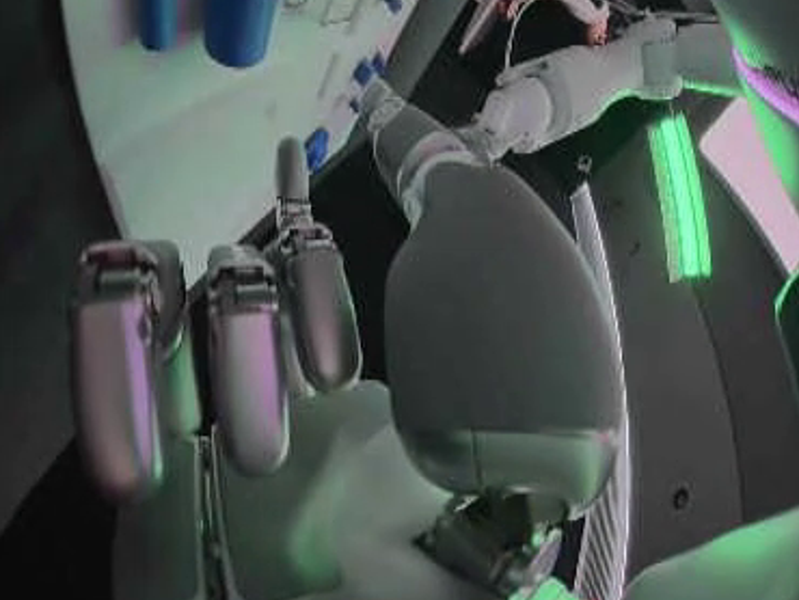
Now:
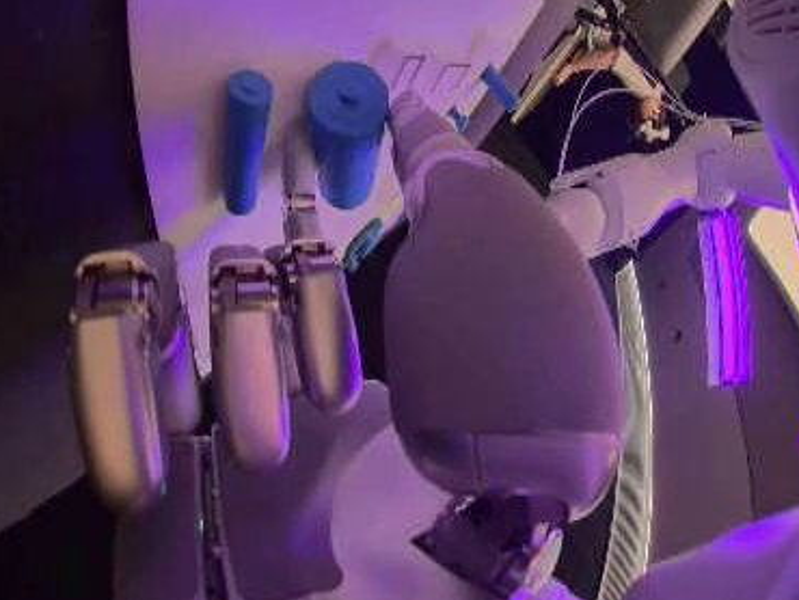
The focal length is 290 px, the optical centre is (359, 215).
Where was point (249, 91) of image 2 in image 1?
out of view
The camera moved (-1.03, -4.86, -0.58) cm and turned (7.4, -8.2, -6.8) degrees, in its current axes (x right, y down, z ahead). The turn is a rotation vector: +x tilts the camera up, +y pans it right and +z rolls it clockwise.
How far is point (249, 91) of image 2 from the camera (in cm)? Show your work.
Same point in image 1: out of view, so can't triangulate
Depth by eye ≈ 8.1 cm
